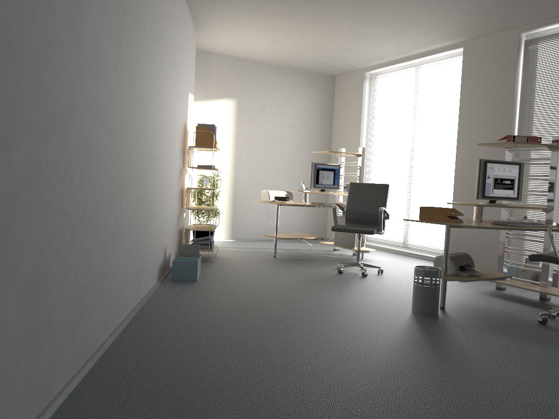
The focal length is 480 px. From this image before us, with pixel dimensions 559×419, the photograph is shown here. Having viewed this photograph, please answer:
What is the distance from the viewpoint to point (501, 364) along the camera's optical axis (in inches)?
111

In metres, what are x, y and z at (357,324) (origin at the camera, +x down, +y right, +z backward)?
(0.83, 0.57, -3.50)

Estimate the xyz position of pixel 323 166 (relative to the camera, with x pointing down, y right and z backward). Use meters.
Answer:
(-0.61, 0.63, -6.89)

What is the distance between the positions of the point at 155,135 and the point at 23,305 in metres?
2.53

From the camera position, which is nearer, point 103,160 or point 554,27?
point 103,160

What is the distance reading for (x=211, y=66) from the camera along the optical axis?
7.63 metres

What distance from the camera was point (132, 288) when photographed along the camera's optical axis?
3468 millimetres

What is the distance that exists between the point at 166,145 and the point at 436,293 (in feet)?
9.03

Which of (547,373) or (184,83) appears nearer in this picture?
(547,373)

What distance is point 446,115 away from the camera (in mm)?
6923

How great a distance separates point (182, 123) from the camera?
18.4 feet

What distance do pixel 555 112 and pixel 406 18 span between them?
1999 millimetres

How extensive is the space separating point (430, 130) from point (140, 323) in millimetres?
5400

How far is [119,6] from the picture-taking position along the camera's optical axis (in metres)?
2.78

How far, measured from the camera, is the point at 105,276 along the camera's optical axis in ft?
9.00

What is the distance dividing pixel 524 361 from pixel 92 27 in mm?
3015

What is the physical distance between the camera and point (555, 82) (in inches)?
216

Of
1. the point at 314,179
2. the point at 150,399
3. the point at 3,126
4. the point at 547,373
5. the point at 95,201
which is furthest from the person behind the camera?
the point at 314,179

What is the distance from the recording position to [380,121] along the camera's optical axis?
7.90 meters

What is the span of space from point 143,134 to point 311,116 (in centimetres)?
542

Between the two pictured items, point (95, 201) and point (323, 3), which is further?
point (323, 3)

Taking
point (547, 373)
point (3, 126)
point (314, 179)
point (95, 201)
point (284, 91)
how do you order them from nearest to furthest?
point (3, 126) < point (95, 201) < point (547, 373) < point (314, 179) < point (284, 91)

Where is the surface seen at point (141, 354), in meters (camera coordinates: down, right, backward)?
(0.81, -0.77, -2.69)
